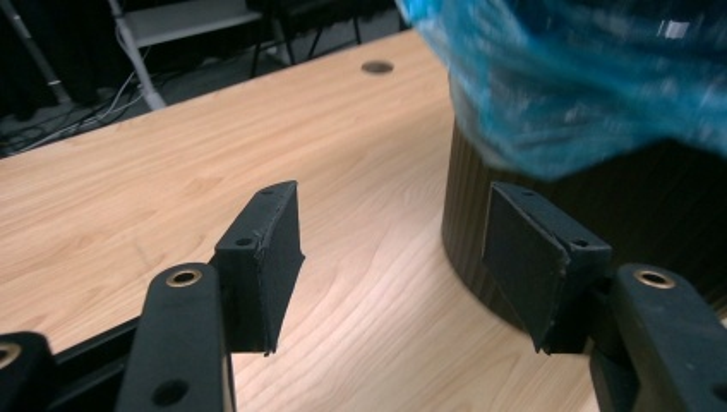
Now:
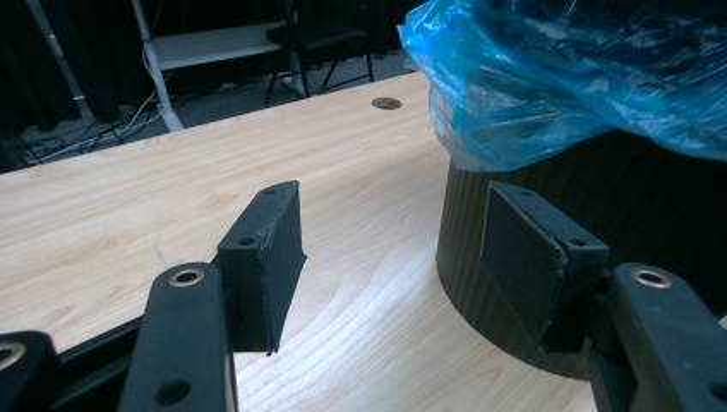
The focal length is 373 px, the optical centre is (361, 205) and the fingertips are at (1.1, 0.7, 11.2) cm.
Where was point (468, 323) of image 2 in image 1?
[482, 303]
